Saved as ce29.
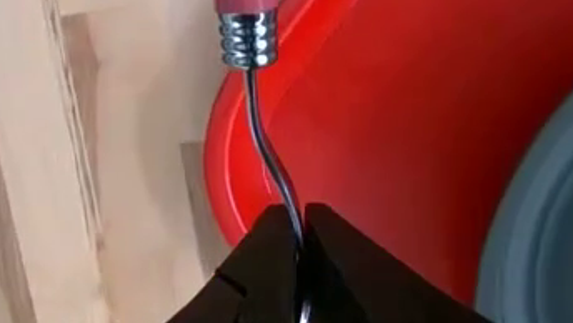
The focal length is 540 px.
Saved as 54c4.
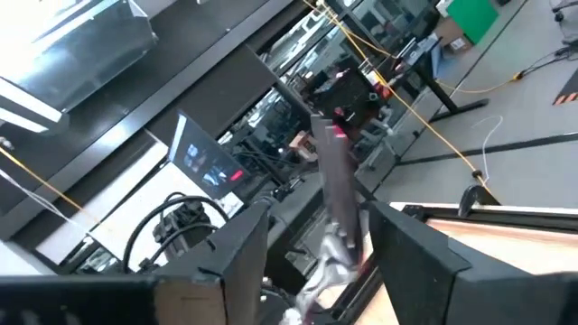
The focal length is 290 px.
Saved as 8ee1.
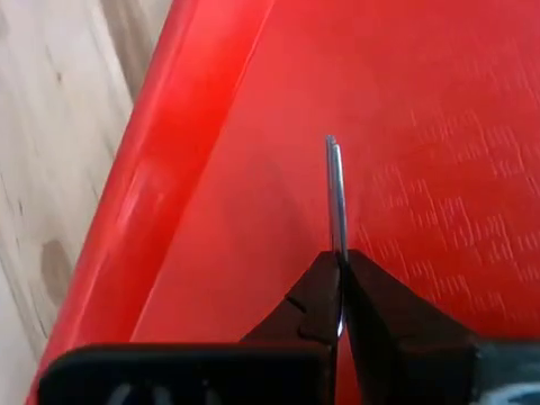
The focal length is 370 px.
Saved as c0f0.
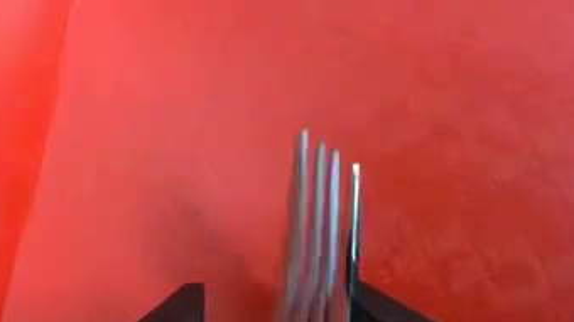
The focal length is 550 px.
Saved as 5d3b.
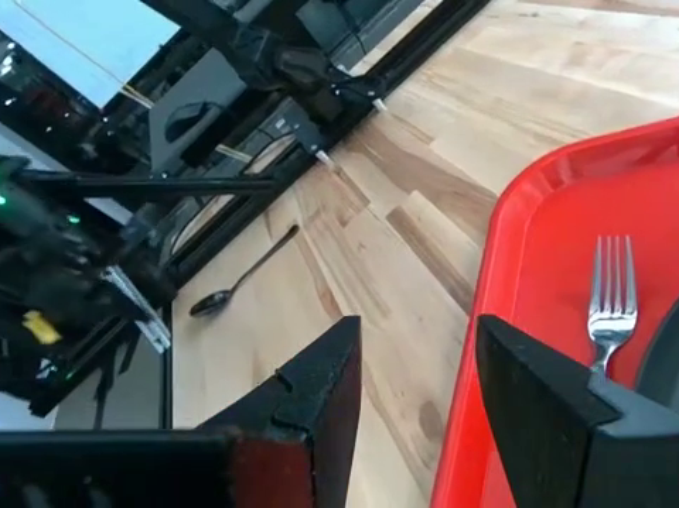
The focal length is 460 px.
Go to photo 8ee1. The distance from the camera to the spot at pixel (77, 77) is 16.2 centimeters.
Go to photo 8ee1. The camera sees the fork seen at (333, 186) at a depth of 11.9 centimeters.
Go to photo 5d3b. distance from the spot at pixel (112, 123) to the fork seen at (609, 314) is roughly 348.4 centimeters
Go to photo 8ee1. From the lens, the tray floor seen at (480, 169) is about 10.4 centimeters away.
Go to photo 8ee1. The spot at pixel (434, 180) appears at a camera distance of 10.9 centimeters.
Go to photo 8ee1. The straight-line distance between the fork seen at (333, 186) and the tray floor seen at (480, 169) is 4.5 centimeters.
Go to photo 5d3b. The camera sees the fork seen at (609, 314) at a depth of 26.5 centimeters.
